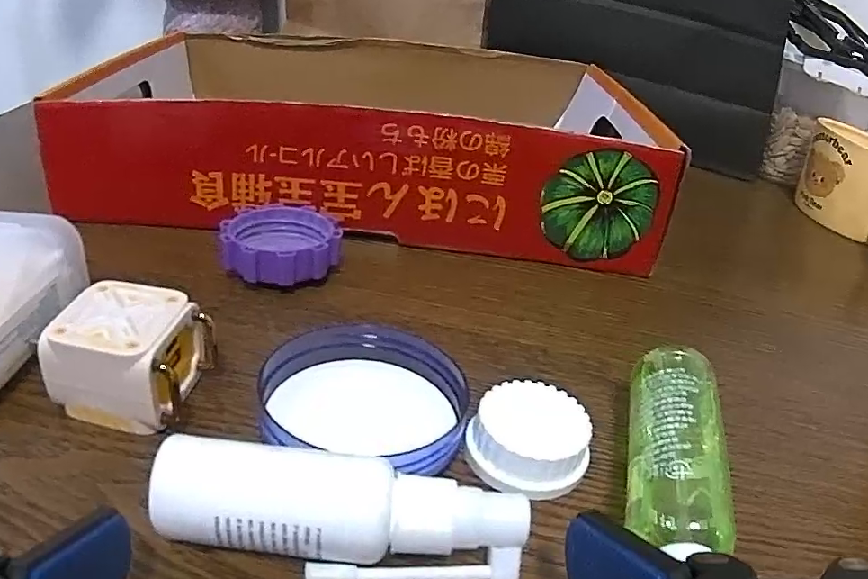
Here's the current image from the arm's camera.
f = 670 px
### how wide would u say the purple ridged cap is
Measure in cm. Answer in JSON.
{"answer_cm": 5.3}

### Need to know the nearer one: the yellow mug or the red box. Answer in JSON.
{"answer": "red box"}

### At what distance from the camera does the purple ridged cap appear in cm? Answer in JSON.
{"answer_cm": 28.5}

